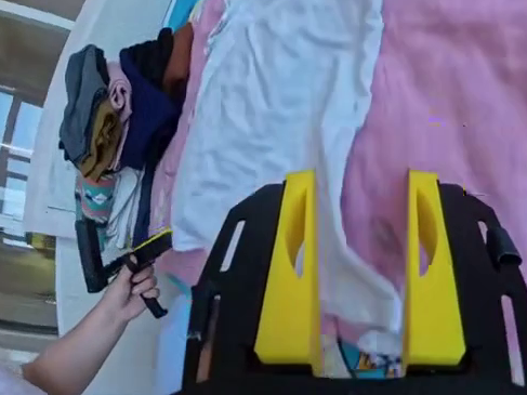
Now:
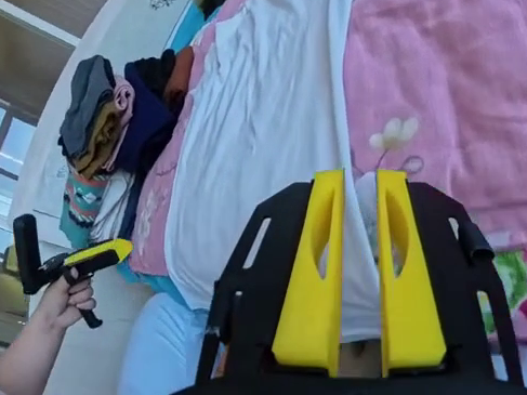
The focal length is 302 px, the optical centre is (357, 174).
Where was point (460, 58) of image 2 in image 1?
out of view
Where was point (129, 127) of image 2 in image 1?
[130, 124]
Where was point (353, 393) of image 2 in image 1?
on the gripper
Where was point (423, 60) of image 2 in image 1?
[503, 128]
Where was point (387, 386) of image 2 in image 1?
on the gripper
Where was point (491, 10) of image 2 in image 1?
out of view
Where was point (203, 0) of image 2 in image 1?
out of view
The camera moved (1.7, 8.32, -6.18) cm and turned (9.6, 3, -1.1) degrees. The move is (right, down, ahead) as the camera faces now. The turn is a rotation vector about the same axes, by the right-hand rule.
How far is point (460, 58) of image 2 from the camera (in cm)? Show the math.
Match in image 1: out of view, so can't triangulate
Estimated depth ≈ 18.0 cm
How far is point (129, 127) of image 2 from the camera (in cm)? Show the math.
Match in image 1: (130, 124)
Lens distortion: too large to triangulate
Estimated depth ≈ 58.7 cm
